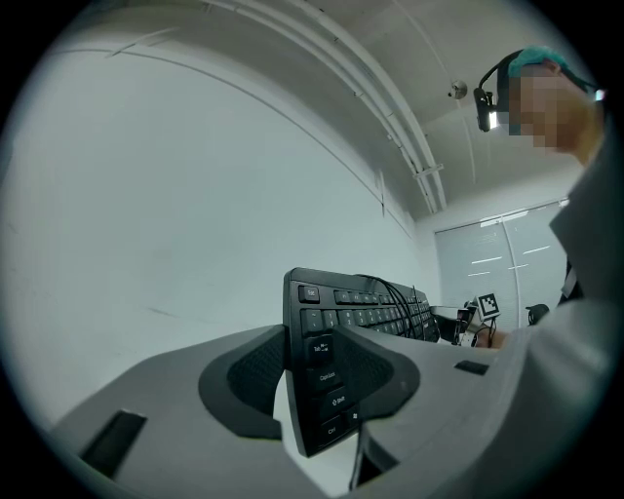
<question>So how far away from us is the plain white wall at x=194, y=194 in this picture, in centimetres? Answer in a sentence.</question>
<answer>The depth of the plain white wall at x=194, y=194 is 39.4 cm.</answer>
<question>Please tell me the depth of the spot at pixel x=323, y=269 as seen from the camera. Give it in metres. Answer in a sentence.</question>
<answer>The depth of the spot at pixel x=323, y=269 is 0.692 m.</answer>
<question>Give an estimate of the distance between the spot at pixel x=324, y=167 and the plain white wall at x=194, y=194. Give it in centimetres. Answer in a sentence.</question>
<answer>Between the spot at pixel x=324, y=167 and the plain white wall at x=194, y=194, the distance is 74.3 cm.</answer>
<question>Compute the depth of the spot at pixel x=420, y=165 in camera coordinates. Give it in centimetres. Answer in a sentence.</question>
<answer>The z-distance from the camera to the spot at pixel x=420, y=165 is 139.0 cm.</answer>
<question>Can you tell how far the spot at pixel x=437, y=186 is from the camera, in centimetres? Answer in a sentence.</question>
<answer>Seen from the camera, the spot at pixel x=437, y=186 lies at a depth of 158.6 cm.</answer>
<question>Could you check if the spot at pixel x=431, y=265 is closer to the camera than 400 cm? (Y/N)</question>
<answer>Y.</answer>
